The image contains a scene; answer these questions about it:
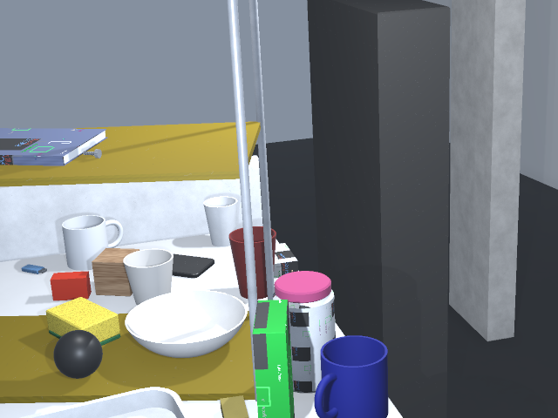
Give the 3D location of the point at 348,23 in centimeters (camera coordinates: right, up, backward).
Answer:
(18.4, 49.1, -241.9)

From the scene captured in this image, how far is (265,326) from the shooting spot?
101.9 cm

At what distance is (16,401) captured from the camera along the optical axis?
4.048 feet

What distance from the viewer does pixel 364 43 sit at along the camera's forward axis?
2316mm

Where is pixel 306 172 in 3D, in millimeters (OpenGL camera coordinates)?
(163, 215, -5413)

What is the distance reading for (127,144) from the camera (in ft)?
4.113

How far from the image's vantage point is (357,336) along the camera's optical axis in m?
1.179

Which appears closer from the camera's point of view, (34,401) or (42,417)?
(42,417)

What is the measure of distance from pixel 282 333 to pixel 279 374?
0.164ft

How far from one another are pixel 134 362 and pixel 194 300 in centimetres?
15.3

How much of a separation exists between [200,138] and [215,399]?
35.5cm

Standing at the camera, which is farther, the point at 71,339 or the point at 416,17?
the point at 416,17

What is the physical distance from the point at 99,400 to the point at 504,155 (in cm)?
219.7

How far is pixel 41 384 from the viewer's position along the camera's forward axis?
125.9 centimetres

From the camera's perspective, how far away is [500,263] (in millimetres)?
3216

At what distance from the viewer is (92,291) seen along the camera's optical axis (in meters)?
1.577

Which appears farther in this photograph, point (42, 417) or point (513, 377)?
point (513, 377)
